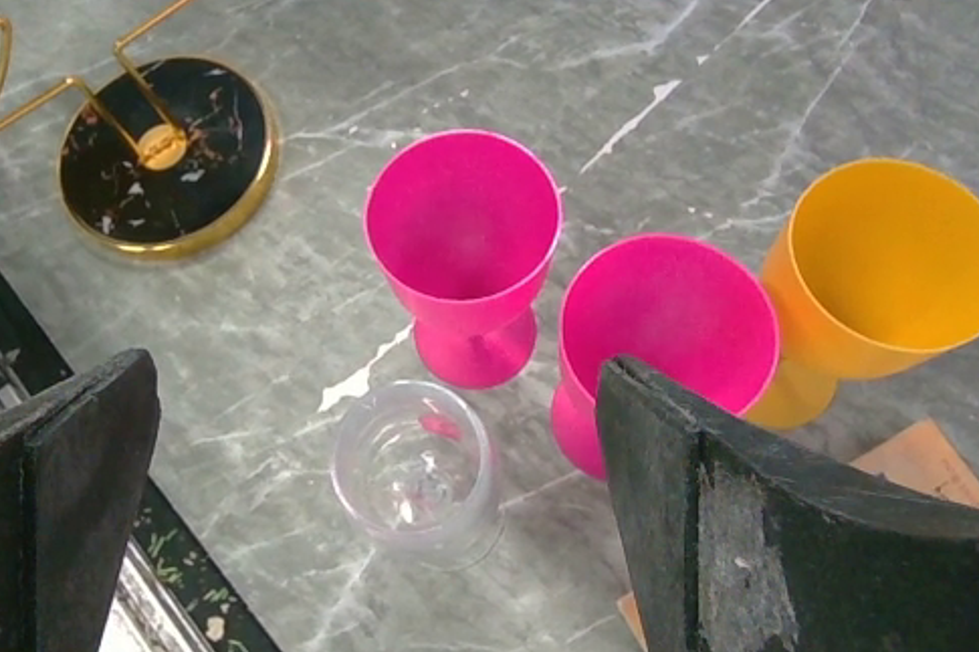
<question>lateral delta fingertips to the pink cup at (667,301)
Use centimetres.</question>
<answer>Should be 12.0 centimetres to the right.</answer>
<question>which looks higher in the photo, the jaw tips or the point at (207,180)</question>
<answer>In the photo, the point at (207,180) appears higher than the jaw tips.</answer>
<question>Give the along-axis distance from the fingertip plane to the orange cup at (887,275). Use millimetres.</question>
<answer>Close to 152 millimetres.</answer>
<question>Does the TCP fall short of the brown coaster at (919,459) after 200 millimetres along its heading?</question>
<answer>nope</answer>
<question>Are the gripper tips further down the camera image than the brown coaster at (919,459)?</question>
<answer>Nope.</answer>
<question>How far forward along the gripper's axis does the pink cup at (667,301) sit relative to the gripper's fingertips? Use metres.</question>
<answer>0.135 metres or so.</answer>
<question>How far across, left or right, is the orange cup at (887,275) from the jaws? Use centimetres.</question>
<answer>I'd say 22.8 centimetres to the right.</answer>
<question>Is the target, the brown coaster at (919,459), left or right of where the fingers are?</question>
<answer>From what I can see, right.</answer>
